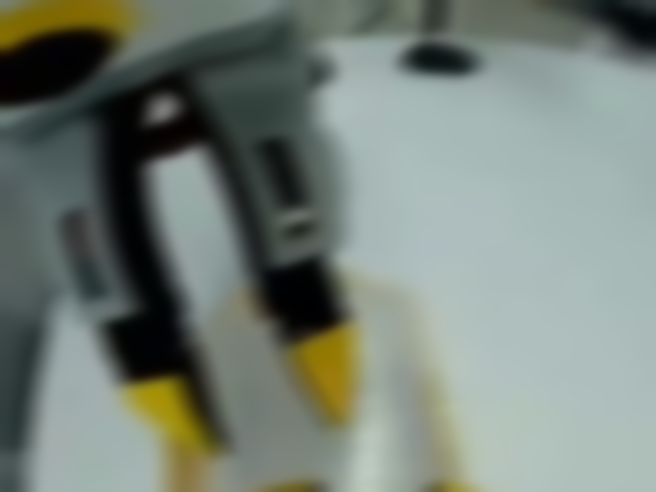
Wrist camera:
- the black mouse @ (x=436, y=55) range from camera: 469 millimetres
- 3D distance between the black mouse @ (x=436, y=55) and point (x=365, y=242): 330 millimetres
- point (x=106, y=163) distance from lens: 93 millimetres
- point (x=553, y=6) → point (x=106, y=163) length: 4843 millimetres
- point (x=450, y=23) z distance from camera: 2440 millimetres
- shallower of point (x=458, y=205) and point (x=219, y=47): point (x=219, y=47)
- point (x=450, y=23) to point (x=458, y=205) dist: 2792 millimetres
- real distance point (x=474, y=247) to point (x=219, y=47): 256 millimetres
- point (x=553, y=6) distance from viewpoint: 3204 millimetres
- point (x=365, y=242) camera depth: 297 millimetres
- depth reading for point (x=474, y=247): 285 millimetres
